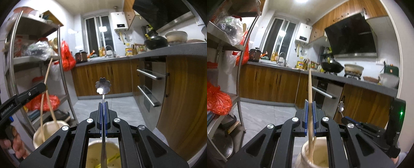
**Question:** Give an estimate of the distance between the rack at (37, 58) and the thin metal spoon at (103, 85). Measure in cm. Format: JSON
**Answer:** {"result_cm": 58.6}

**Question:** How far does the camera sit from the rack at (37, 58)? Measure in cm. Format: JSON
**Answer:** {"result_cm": 40.7}

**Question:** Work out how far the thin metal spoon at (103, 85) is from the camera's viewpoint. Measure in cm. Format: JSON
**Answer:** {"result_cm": 13.3}

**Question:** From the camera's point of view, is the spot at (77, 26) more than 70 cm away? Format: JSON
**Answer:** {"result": true}

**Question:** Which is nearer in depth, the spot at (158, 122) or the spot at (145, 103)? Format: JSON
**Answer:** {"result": "spot at (158, 122)"}

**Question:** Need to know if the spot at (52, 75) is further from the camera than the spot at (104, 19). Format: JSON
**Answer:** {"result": false}

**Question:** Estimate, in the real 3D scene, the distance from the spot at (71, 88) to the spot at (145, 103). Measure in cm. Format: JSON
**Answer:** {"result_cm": 136.5}

